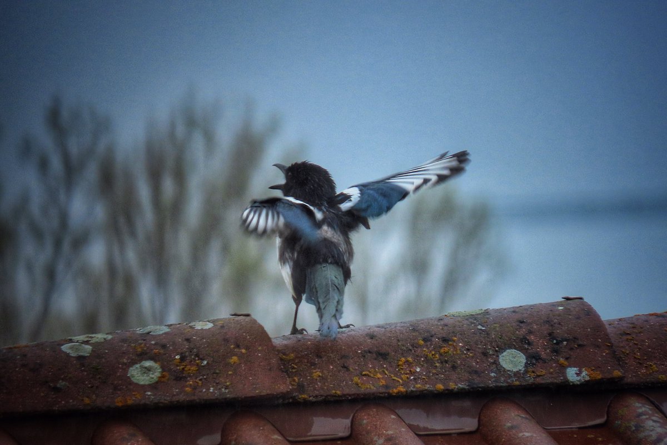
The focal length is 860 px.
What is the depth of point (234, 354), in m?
0.802
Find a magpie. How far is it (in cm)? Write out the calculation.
Pixel: (330, 227)
Edge pixels: (280, 267), (464, 151)
Size in pixels = √((464 - 280)² + (267 - 151)²) = 218 px
Actual size ≈ 26.9 cm
Distance from the camera = focal length · actual size / size in pixels = 860 · 26.9 / 218 = 106.1 cm
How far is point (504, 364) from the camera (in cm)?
81.6
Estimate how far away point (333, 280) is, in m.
0.995
